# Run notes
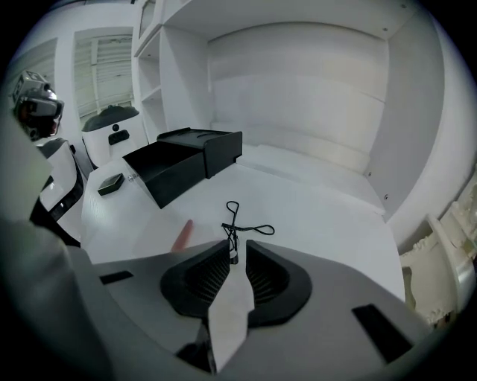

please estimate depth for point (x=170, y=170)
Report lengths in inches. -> 6.4
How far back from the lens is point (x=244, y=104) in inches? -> 15.3
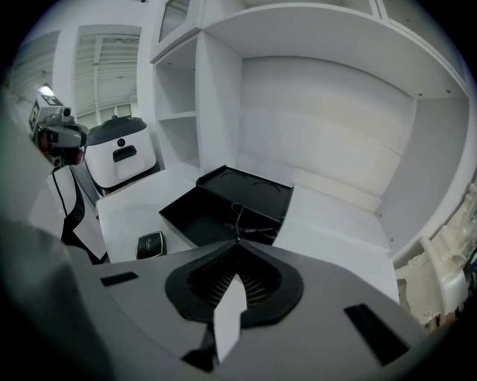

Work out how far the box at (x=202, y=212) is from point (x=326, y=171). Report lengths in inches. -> 18.1
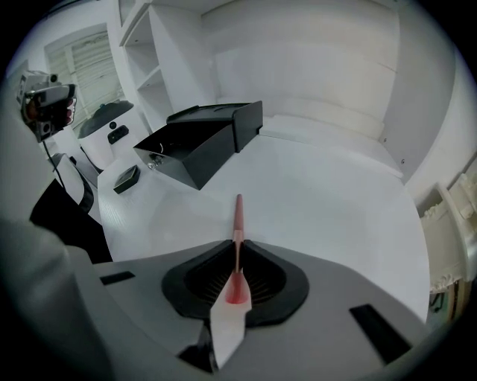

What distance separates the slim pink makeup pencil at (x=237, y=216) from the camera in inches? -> 5.1
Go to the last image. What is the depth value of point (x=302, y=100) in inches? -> 11.8
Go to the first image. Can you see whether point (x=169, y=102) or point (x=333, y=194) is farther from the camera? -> point (x=169, y=102)
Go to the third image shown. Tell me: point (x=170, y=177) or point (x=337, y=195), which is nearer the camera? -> point (x=337, y=195)
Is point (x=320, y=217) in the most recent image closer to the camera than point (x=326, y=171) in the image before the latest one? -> yes
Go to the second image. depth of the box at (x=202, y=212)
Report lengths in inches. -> 11.8
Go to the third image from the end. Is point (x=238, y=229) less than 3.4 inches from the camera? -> no
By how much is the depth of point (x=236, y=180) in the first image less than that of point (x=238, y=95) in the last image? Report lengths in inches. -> 6.3
